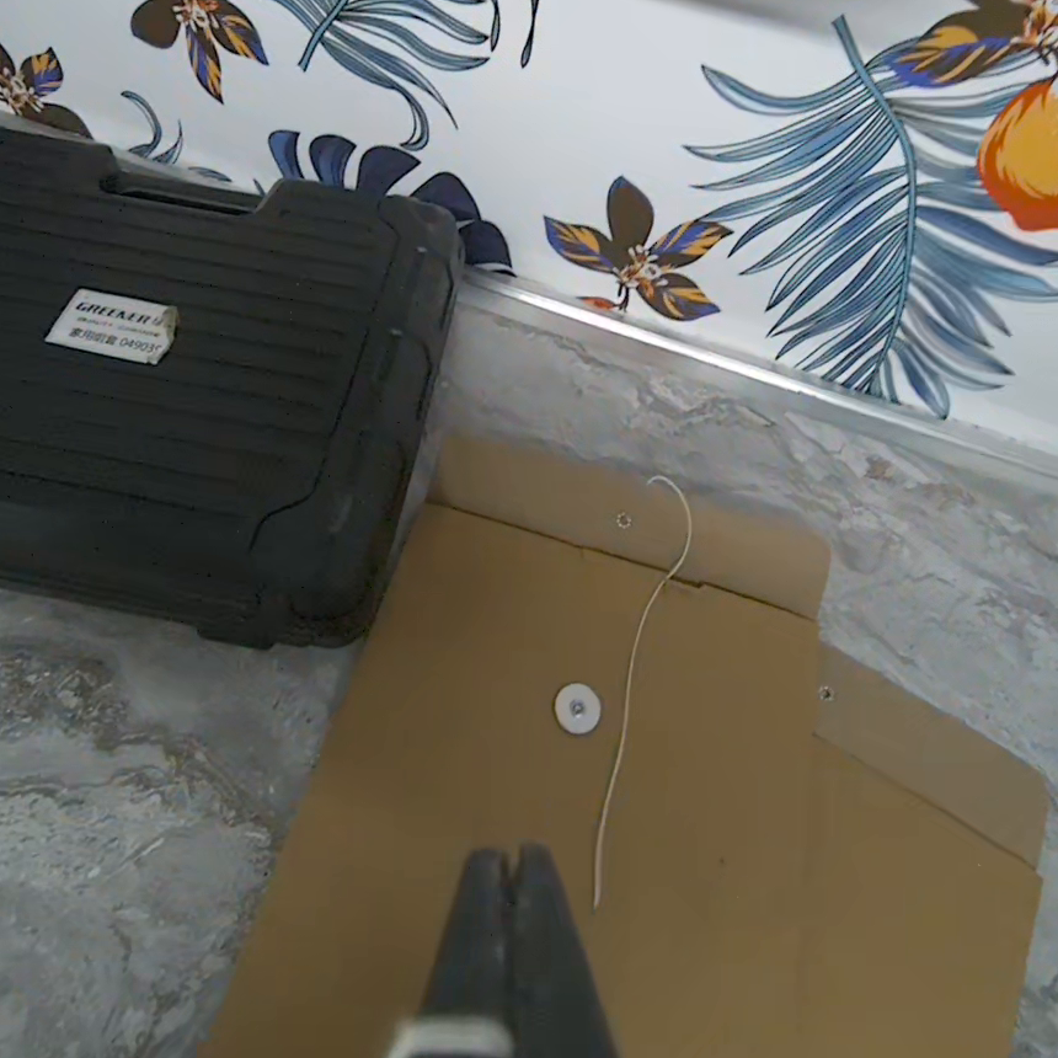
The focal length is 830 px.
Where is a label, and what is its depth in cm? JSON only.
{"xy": [103, 324], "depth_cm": 46.5}
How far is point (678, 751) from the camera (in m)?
0.43
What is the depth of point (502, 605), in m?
0.47
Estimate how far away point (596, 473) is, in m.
0.53
